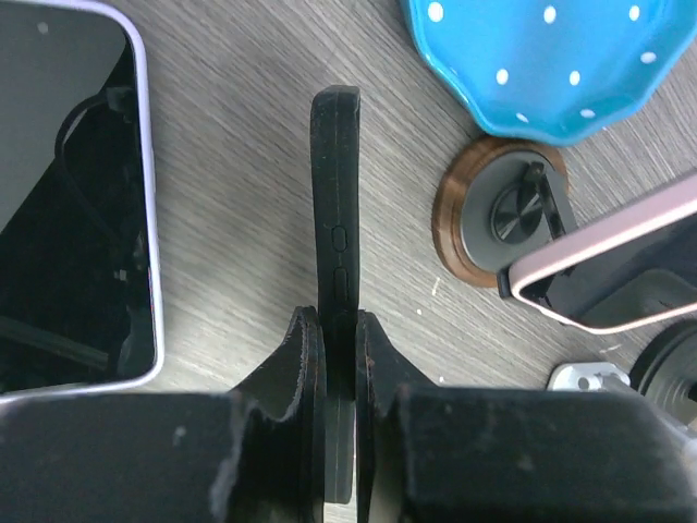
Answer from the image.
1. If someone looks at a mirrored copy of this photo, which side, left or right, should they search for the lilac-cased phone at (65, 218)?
right
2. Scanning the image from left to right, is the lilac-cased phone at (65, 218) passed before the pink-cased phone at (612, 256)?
yes
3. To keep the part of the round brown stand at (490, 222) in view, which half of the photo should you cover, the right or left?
left
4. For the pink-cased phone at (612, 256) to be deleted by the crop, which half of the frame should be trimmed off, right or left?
right
